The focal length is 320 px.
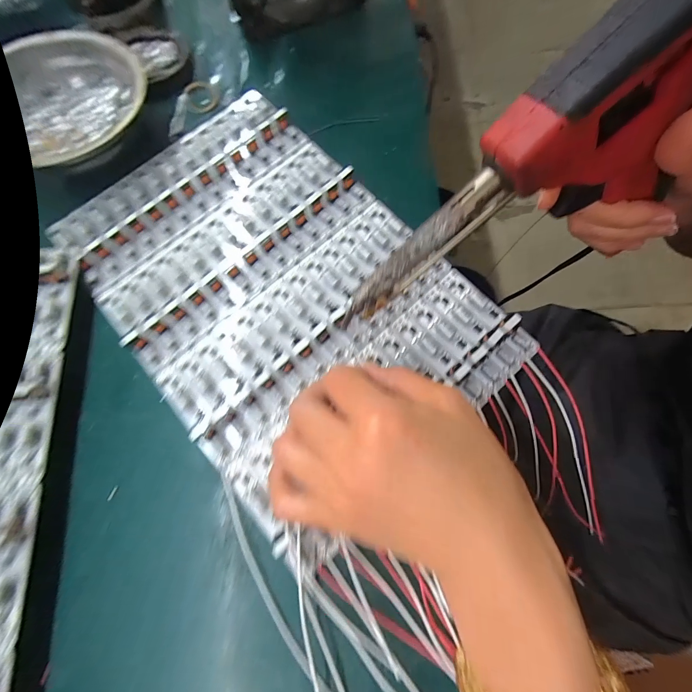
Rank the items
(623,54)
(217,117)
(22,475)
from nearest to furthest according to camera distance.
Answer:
(623,54) → (22,475) → (217,117)

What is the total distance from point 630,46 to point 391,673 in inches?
10.76

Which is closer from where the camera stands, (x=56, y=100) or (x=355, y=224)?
(x=355, y=224)

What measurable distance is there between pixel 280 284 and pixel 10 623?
22.7 centimetres

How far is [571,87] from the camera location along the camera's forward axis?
11.6 cm

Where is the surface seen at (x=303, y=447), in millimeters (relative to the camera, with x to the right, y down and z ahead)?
(-20, 48, 151)

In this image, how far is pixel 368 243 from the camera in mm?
224

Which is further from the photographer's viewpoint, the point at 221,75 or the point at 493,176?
the point at 221,75

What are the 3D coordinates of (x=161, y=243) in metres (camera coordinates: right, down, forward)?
(-0.135, -0.075, 0.236)

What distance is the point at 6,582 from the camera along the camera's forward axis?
16.5cm

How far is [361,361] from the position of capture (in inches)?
8.07

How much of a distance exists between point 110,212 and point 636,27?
303mm

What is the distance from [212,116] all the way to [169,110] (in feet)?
0.140

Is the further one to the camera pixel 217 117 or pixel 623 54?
pixel 217 117

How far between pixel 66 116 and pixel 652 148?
39.7cm

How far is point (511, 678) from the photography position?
118 millimetres

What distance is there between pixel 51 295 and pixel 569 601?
31.1 cm

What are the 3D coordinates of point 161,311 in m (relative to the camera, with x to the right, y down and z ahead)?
(-0.119, -0.022, 0.207)

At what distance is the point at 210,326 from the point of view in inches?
8.51

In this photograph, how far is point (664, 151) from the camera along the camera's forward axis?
140 millimetres

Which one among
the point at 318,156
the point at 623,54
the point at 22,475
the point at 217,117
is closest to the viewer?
the point at 623,54

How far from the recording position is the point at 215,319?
218 mm

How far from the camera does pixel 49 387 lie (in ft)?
0.639
